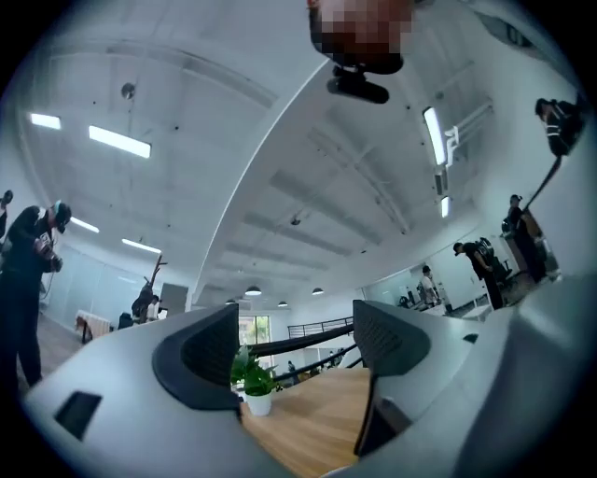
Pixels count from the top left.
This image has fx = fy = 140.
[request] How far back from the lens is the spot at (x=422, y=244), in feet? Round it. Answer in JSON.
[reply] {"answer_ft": 15}
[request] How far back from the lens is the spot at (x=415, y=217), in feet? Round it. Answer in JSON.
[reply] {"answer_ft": 15}
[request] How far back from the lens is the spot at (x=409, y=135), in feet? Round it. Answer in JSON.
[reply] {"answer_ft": 7}
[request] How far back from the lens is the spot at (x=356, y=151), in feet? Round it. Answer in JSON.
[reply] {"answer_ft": 8}
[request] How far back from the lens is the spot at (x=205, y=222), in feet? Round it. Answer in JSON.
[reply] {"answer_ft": 12}
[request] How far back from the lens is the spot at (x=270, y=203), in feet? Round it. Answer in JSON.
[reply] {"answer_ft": 11}
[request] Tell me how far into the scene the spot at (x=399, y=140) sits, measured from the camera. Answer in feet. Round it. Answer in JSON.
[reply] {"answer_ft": 7}
